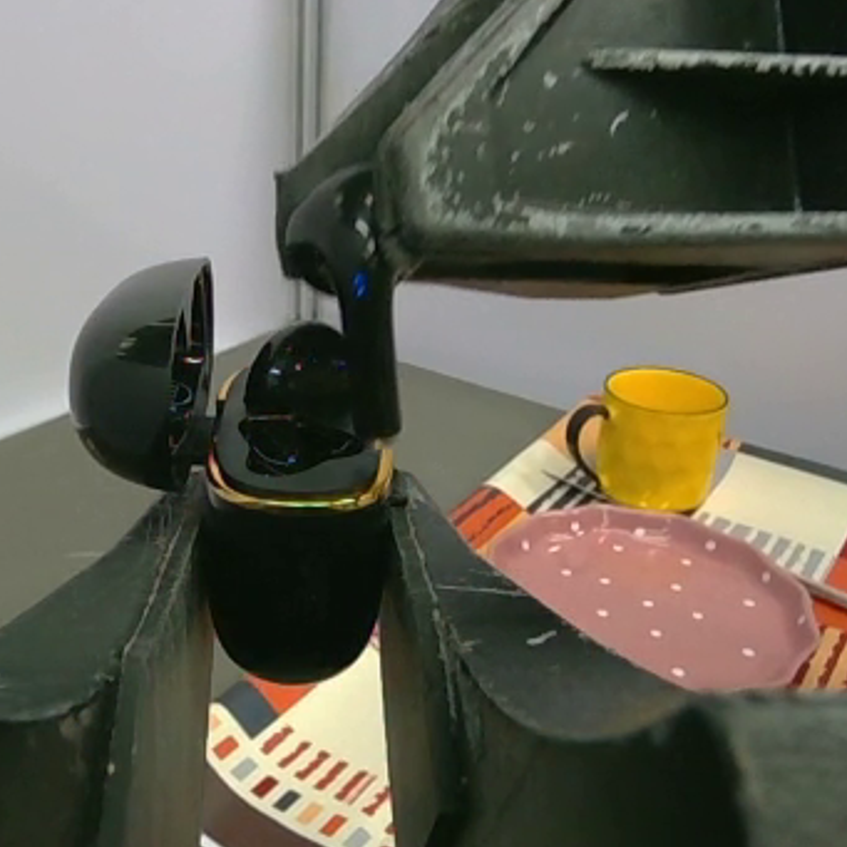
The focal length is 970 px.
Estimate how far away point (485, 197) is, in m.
0.11
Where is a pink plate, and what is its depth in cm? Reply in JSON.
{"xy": [684, 599], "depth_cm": 61.0}
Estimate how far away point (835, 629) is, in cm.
59.3
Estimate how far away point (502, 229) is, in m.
0.11
